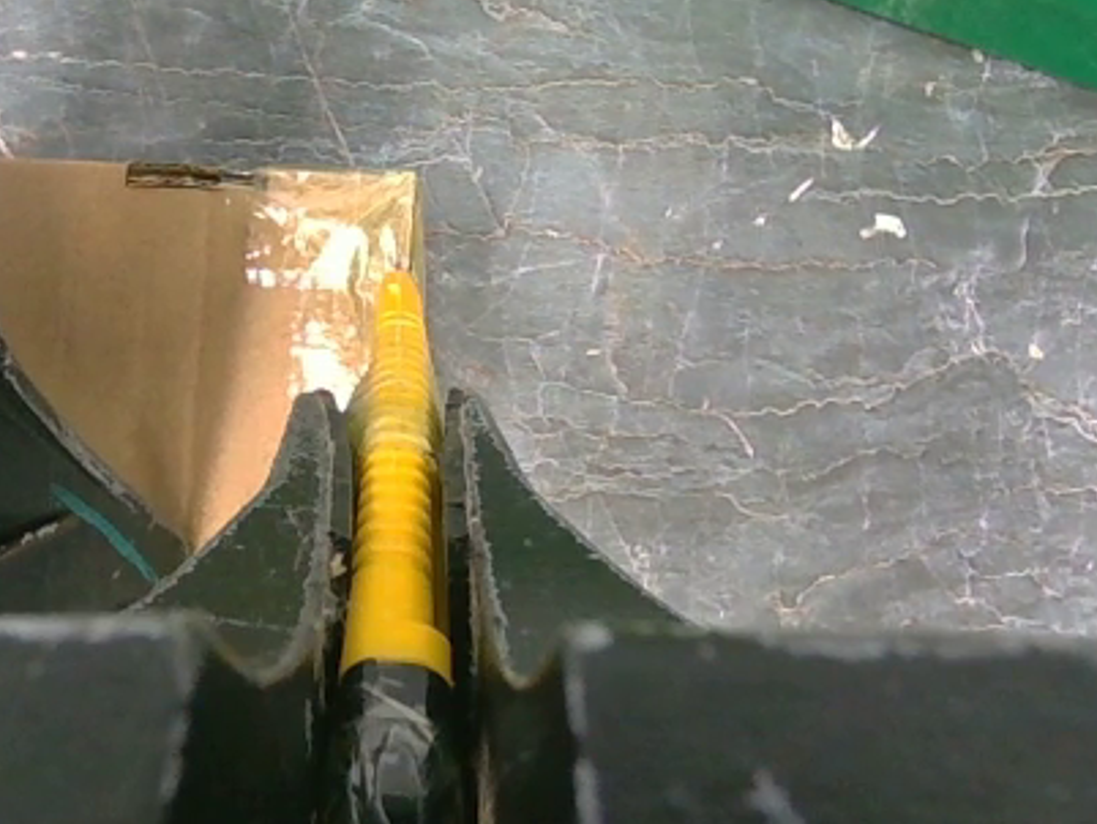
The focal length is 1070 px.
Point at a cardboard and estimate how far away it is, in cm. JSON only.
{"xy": [170, 301], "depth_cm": 21.8}
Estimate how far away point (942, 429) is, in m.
0.256
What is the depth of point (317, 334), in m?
0.214
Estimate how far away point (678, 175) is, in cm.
26.9
